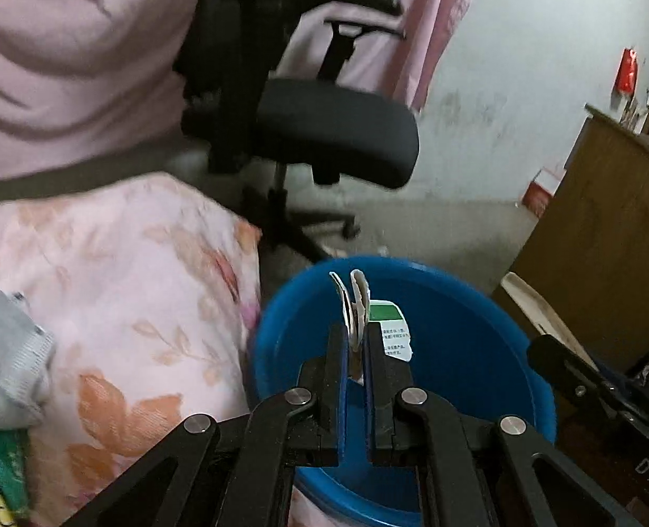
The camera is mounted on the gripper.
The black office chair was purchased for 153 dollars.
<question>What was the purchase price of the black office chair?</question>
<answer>153 dollars</answer>
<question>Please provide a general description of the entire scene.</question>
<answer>The photo shows an indoor room in which a black gripper is positioned over a round blue container. A pale fabric with a floral pattern lies on the left, and a black wheeled chair stands in the background in front of pink fabric and a light-coloured wall. A brown piece of furniture is on the right.</answer>
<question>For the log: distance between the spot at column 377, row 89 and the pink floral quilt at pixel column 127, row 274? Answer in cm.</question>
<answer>104.4</answer>
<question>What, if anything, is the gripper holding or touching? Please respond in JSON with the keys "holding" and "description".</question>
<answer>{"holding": true, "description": "a thin, pale, folded piece of material pinched between the jaws, with a white and green label visible beside it"}</answer>
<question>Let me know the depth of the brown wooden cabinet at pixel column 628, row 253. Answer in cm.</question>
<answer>40.8</answer>
